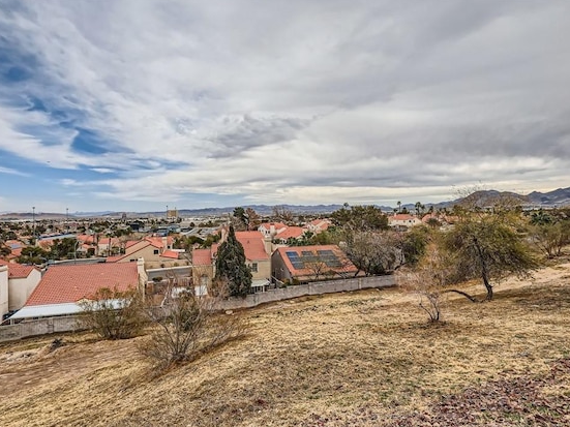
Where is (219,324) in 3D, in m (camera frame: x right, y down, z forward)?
(-3.46, 5.85, 17.61)

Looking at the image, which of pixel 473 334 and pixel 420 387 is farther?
pixel 473 334

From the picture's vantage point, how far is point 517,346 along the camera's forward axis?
1185cm

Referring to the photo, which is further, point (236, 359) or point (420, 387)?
point (236, 359)

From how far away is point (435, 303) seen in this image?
52.7 feet

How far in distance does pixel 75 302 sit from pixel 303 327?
1892cm

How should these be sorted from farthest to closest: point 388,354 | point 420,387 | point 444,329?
point 444,329
point 388,354
point 420,387

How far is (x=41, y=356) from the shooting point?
18.6m

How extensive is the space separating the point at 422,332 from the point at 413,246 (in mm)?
22749

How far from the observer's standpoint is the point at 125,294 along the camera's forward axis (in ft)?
70.8

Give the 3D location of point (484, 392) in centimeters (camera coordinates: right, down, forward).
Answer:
(494, 446, 867)

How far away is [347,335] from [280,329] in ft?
13.1

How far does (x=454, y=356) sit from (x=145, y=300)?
17.7m

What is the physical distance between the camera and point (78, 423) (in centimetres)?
972

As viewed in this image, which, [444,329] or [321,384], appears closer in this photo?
[321,384]

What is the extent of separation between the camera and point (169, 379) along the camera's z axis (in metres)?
12.1

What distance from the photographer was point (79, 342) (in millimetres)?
20837

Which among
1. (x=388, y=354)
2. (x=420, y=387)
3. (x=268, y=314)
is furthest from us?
(x=268, y=314)

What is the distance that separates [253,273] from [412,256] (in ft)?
54.9

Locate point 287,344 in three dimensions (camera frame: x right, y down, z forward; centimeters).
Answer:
(6, 552, 1416)

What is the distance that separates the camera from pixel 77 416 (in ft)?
33.8

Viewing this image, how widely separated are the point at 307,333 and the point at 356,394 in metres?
6.81

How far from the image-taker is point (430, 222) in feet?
185
